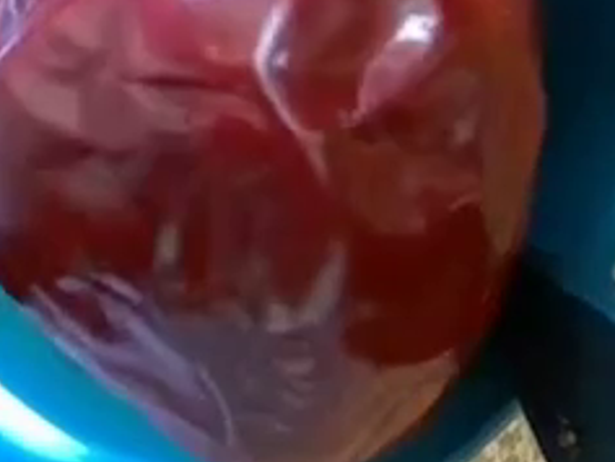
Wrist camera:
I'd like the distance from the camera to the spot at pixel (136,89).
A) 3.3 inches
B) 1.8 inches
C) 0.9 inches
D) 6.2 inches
A

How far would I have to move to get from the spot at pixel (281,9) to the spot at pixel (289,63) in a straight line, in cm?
0.5 centimeters.

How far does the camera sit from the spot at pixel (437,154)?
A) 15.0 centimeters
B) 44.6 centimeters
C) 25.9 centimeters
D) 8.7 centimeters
D

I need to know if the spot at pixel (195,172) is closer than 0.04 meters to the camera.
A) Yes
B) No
B

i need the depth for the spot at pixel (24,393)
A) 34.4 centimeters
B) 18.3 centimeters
B

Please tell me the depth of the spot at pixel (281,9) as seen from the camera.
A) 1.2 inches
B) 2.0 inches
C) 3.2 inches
C

